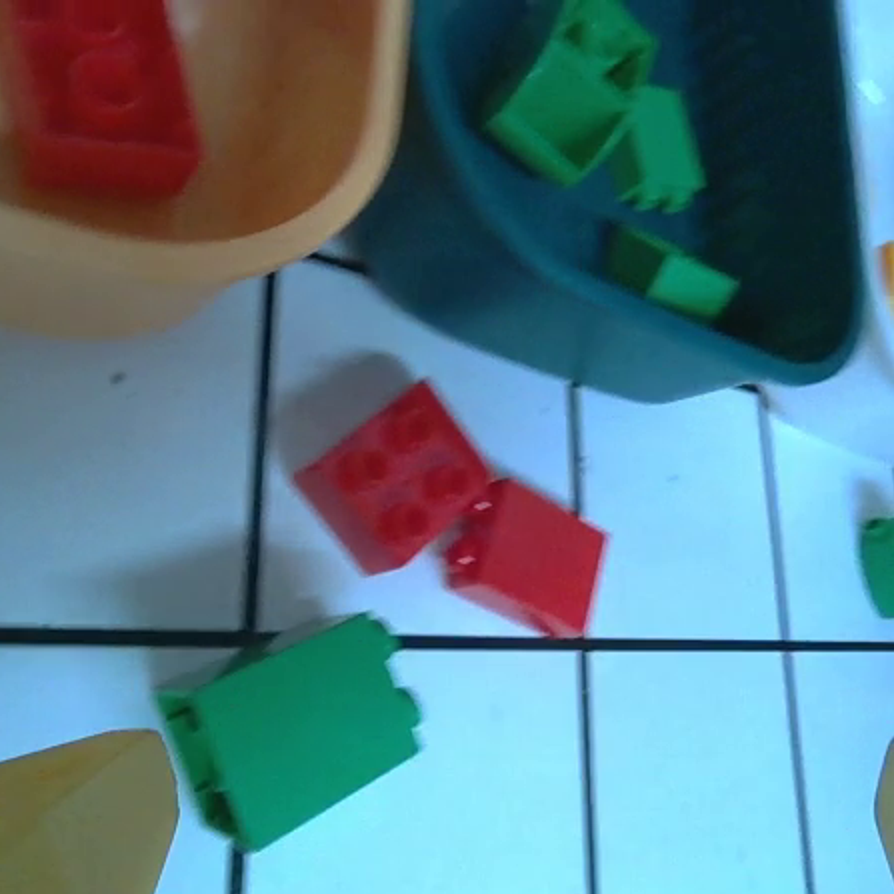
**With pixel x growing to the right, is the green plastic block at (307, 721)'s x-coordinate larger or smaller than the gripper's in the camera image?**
smaller

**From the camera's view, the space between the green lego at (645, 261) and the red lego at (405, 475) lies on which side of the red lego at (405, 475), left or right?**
right

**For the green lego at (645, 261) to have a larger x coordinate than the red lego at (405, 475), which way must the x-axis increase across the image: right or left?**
right

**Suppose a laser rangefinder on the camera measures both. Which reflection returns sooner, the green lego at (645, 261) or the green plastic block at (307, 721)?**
the green plastic block

